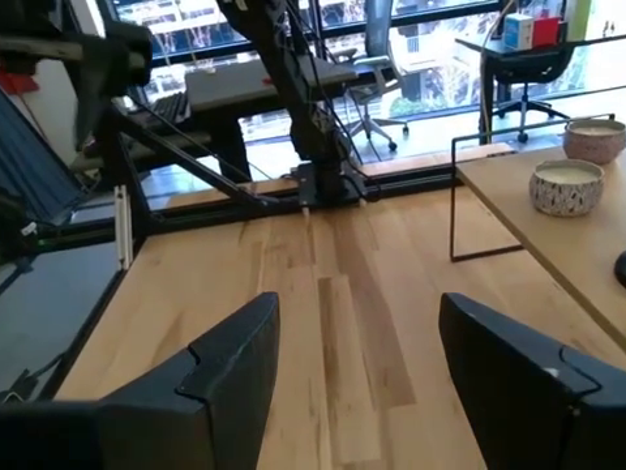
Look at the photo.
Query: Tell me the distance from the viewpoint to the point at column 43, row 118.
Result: The point at column 43, row 118 sits about 352 centimetres away.
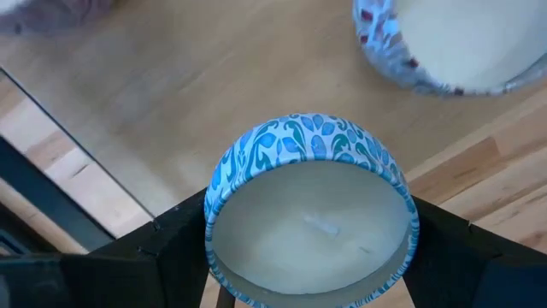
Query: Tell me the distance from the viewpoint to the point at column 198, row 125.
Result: The point at column 198, row 125 sits about 26 centimetres away.
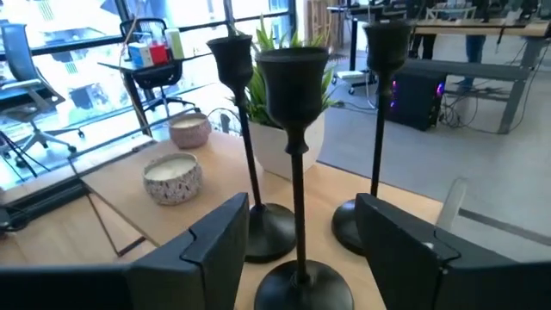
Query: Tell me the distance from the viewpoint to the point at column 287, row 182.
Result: The point at column 287, row 182 sits about 32 centimetres away.
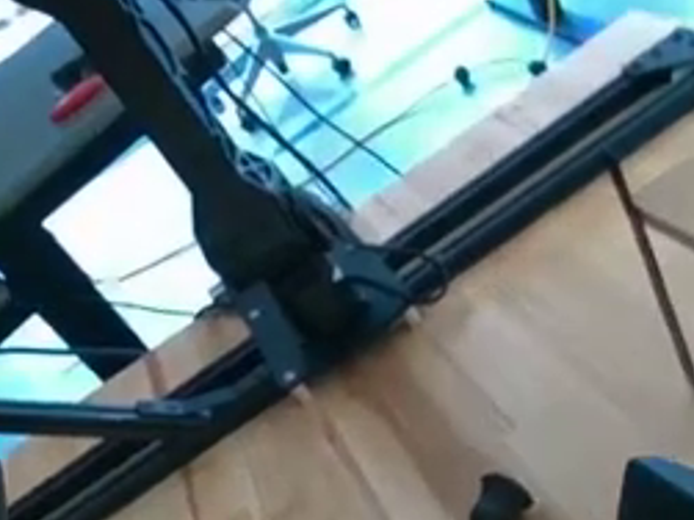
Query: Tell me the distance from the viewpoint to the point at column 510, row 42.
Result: The point at column 510, row 42 sits about 302 centimetres away.
